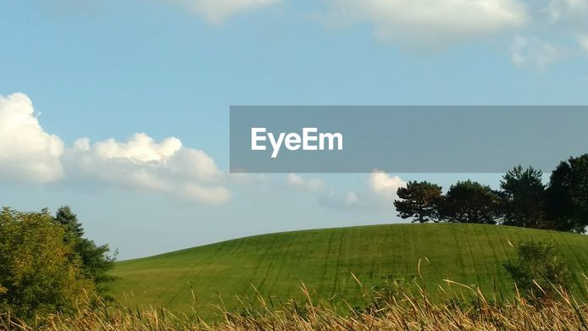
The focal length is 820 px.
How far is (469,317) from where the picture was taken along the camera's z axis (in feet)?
35.2

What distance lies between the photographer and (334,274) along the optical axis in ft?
248

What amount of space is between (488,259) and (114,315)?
6459 centimetres

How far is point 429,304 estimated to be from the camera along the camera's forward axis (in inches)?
405

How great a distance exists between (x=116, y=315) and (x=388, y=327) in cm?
631

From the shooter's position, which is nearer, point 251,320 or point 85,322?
point 251,320

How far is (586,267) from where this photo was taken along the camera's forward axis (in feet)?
234

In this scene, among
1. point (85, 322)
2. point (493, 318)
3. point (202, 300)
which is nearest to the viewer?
point (493, 318)

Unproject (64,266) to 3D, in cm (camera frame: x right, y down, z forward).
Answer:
(-1243, 550, 4700)

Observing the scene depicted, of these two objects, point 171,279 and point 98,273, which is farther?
point 171,279

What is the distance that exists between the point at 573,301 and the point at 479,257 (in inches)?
2715

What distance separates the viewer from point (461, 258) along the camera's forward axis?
7753 cm

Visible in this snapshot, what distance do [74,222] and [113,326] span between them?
59.8 m

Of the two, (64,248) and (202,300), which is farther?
(202,300)

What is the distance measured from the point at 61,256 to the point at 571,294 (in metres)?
39.3

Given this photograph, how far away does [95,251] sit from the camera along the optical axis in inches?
2507

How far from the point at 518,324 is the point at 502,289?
54552mm

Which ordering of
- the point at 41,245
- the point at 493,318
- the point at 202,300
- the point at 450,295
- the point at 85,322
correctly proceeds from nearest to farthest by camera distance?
1. the point at 493,318
2. the point at 450,295
3. the point at 85,322
4. the point at 41,245
5. the point at 202,300

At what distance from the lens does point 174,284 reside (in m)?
71.6

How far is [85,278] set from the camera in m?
55.1

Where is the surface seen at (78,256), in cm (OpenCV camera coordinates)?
(-1316, 562, 5280)

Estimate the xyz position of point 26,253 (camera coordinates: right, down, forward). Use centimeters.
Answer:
(-1374, 455, 4474)

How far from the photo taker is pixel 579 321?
892 centimetres
